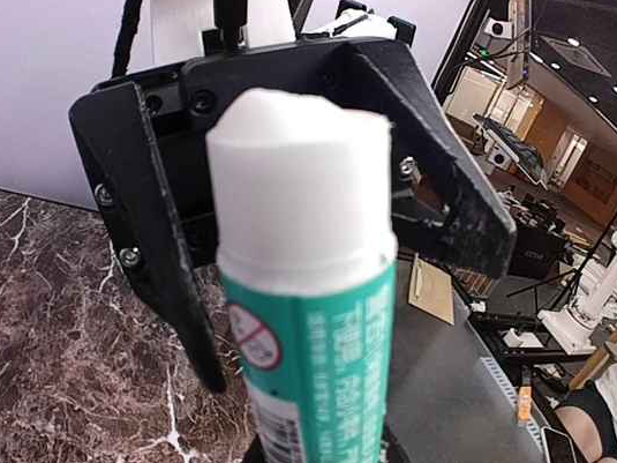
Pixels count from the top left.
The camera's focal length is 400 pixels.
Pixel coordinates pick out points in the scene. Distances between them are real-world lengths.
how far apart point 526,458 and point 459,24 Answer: The distance from point 526,458 to point 459,24 is 79.5 cm.
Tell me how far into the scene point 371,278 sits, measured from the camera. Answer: Relative to the camera, point 371,278 sits at a depth of 4.5 cm.
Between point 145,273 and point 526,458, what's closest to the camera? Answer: In the comparison between point 145,273 and point 526,458, the closer to the camera is point 145,273.
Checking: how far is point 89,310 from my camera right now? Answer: Measured from the camera, point 89,310 is 46.3 cm away.
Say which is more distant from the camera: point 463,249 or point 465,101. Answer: Given point 463,249 and point 465,101, the farther one from the lens is point 465,101.
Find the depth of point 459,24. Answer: By my estimate, point 459,24 is 67.2 cm from the camera.
